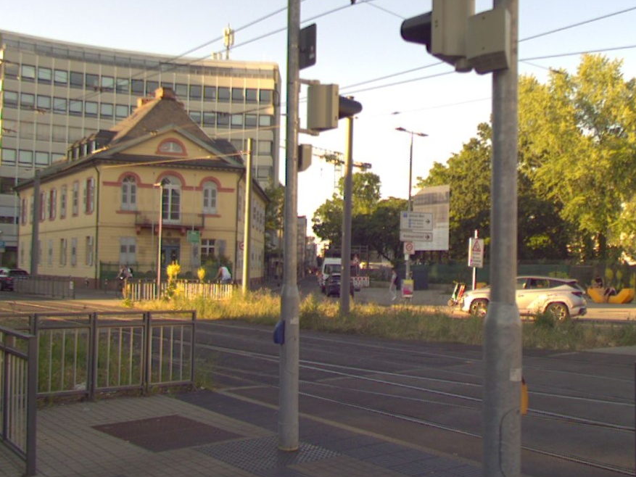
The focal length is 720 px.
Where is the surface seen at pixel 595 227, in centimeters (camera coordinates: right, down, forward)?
(2511, -94, 6393)

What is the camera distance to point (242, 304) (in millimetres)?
27012

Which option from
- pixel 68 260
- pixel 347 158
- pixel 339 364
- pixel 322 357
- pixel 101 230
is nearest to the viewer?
pixel 339 364

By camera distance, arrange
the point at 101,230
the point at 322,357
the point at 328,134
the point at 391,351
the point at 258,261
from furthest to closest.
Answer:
the point at 258,261, the point at 101,230, the point at 391,351, the point at 322,357, the point at 328,134

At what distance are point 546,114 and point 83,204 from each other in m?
38.7

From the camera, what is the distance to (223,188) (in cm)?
5374

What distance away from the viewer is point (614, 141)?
204 feet

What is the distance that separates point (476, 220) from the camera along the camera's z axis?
73.7 meters

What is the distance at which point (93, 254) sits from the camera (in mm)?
52319

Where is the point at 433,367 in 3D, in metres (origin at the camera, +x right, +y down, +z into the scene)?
(1.94, 2.09, 12.02)

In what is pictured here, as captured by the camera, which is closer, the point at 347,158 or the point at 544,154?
the point at 347,158

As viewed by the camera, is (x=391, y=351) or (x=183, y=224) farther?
(x=183, y=224)

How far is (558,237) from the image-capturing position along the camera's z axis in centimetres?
6930

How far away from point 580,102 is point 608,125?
3.71m

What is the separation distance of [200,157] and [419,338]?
39.3 m

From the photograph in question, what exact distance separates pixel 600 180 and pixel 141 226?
37.9 meters

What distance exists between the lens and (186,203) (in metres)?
52.9

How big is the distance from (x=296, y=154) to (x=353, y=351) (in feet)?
29.6

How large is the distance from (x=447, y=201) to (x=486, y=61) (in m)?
65.6

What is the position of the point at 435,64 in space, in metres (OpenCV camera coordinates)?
(0.50, -0.72, 3.06)

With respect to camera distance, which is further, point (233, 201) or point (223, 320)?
point (233, 201)

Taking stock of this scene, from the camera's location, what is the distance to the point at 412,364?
1222cm

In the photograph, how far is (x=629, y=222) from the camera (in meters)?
61.2
